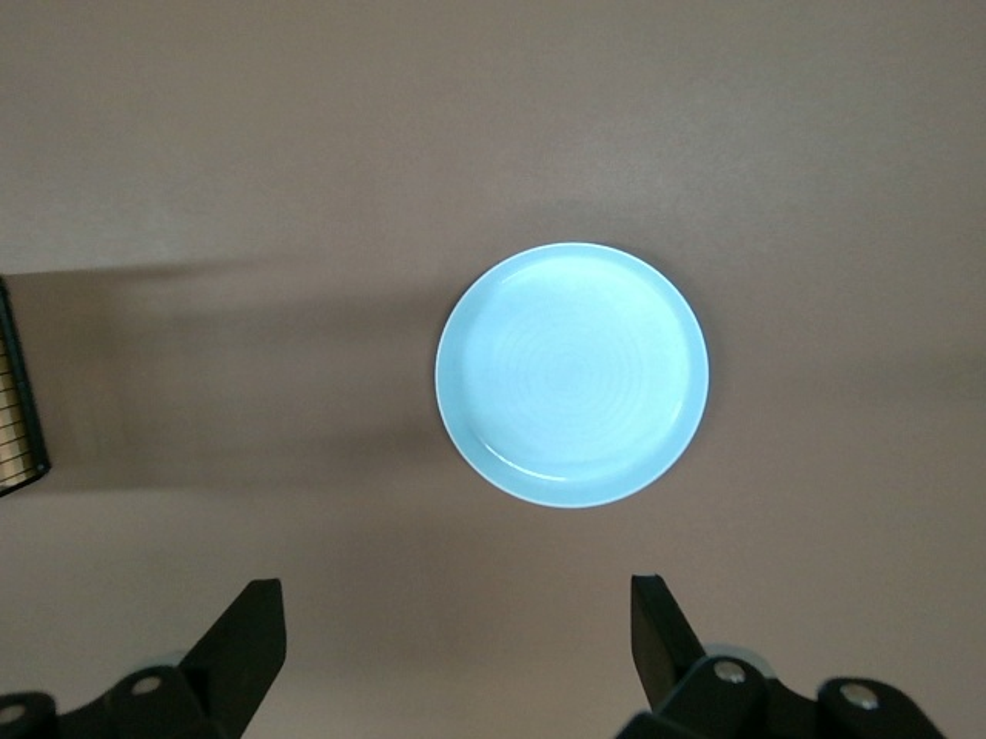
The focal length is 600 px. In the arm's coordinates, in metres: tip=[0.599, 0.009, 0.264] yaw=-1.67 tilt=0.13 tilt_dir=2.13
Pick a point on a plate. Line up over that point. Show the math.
Plate: pixel (572, 374)
Spot straight below the gripper: (515, 384)
Gap right in the picture ≈ 0.040 m
Gap up in the picture ≈ 0.007 m
Picture right, in the arm's axes = (cos(yaw), sin(yaw)) = (cos(-1.67), sin(-1.67)) = (-0.099, -0.995)
Picture up, in the arm's axes = (-sin(yaw), cos(yaw)) = (0.995, -0.099)
Move = gap right * picture right + gap up * picture up = 0.040 * (-0.099, -0.995) + 0.007 * (0.995, -0.099) = (0.003, -0.040) m
Goal = tip + move = (0.599, 0.009) + (0.003, -0.040) = (0.602, -0.031) m
Distance to move = sqrt(0.003^2 + (-0.040)^2) = 0.040 m
Lined up already (within 0.02 m)? 0.040 >= 0.02, so no
